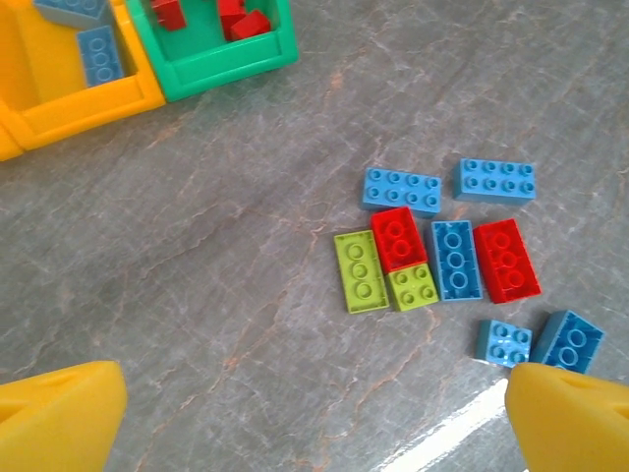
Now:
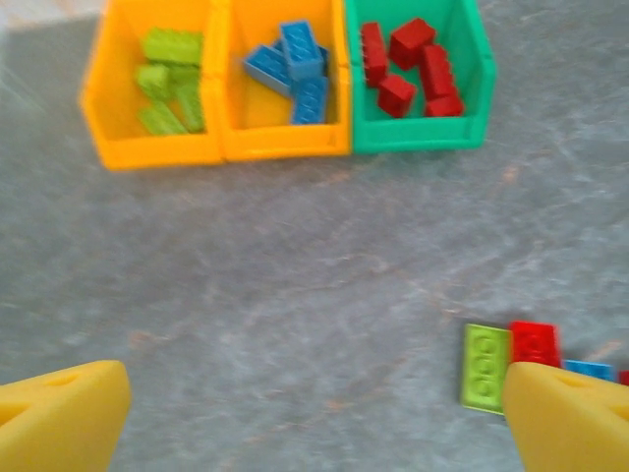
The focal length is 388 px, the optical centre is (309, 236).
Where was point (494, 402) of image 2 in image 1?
[377, 298]
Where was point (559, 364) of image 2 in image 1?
[420, 243]
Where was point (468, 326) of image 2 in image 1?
[337, 238]
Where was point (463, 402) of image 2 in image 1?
[350, 310]
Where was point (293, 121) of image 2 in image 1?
[89, 84]
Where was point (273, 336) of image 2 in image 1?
[149, 319]
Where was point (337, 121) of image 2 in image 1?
[136, 70]
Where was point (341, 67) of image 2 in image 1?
[116, 5]
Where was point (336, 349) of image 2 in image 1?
[217, 307]
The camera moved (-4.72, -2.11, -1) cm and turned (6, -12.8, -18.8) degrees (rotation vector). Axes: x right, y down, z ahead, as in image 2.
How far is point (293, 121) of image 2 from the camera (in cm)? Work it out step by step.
Same point in image 1: (89, 84)
Lens distortion: small
Without the rotation = (89, 84) rotated by (-6, 12.8, 18.8) degrees = (243, 97)
Shift in x = 243 - 293 = -50 px
Pixels from centre = 243 - 309 = -66 px
Depth = (focal length * move right - pixels from centre * move ahead) / shift = (388 * (-4.72) - (-66) * (-1)) / (-50) = (-1831.36 - 66) / (-50) = -1897.36 / (-50) = 37.9 cm
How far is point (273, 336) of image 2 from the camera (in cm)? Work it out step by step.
Same point in image 1: (149, 319)
Lens distortion: small
Without the rotation = (149, 319) rotated by (-6, 12.8, 18.8) degrees = (217, 314)
Shift in x = 217 - 273 = -56 px
Pixels from centre = 217 - 309 = -92 px
Depth = (focal length * move right - pixels from centre * move ahead) / shift = (388 * (-4.72) - (-92) * (-1)) / (-56) = (-1831.36 - 92) / (-56) = -1923.36 / (-56) = 34.3 cm
